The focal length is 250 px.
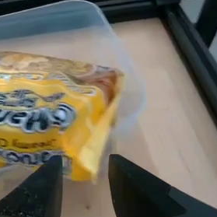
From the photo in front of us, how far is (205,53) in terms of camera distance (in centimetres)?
28.1

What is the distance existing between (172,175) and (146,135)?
0.138 feet

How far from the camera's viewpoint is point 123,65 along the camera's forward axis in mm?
293

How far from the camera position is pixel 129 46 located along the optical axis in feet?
1.032

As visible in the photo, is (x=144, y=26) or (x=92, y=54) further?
(x=144, y=26)

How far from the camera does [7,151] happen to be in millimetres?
131

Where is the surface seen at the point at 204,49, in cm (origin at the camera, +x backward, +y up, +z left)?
(-28.4, 6.0, -9.5)

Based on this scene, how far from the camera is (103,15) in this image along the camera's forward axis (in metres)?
0.332

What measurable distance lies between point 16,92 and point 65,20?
0.666 ft

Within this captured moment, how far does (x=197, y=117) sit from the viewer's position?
0.251 metres

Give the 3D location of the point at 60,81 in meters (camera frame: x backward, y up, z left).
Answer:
(-0.163, 0.017, 0.032)

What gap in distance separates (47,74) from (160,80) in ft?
0.468

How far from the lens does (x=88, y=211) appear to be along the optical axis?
0.191 m

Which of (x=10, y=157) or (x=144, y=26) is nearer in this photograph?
(x=10, y=157)

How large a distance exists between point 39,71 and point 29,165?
7.3 centimetres

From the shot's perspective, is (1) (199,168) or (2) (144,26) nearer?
(1) (199,168)

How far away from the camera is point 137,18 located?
346 millimetres
